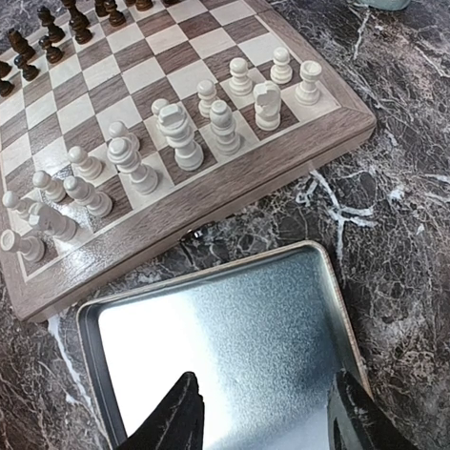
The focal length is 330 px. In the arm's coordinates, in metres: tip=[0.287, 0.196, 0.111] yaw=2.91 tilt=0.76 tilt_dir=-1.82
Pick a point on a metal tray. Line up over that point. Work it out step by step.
Metal tray: pixel (257, 323)
Spot straight below the gripper: (263, 357)
Offset right in the image ~ -0.003 m
Offset up in the image ~ 0.021 m
Image right, in the arm's axes = (cos(yaw), sin(yaw)) = (cos(2.91), sin(2.91)) = (-0.973, 0.230)
Image up, in the arm's axes = (-sin(yaw), cos(yaw)) = (-0.230, -0.973)
Move = offset right * image right + offset up * image up = -0.003 * (-0.973, 0.230) + 0.021 * (-0.230, -0.973) = (-0.002, -0.021) m
Target = tip + move = (0.287, 0.196) + (-0.002, -0.021) = (0.285, 0.175) m
Distance to move = sqrt((-0.002)**2 + (-0.021)**2) = 0.021 m
Lined up before the move (within 0.02 m)? 0.021 >= 0.02, so no
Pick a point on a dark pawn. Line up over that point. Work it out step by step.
Dark pawn: pixel (1, 68)
Spot straight below the gripper: (263, 357)
Offset right in the image ~ -0.258 m
Offset up in the image ~ 0.233 m
Image right, in the arm's axes = (cos(yaw), sin(yaw)) = (cos(2.91), sin(2.91)) = (-0.973, 0.230)
Image up, in the arm's axes = (-sin(yaw), cos(yaw)) = (-0.230, -0.973)
Move = offset right * image right + offset up * image up = -0.258 * (-0.973, 0.230) + 0.233 * (-0.230, -0.973) = (0.197, -0.286) m
Target = tip + move = (0.287, 0.196) + (0.197, -0.286) = (0.484, -0.090) m
Distance to move = sqrt(0.197**2 + (-0.286)**2) = 0.347 m
Lined up before the move (within 0.02 m)? 0.347 >= 0.02, so no
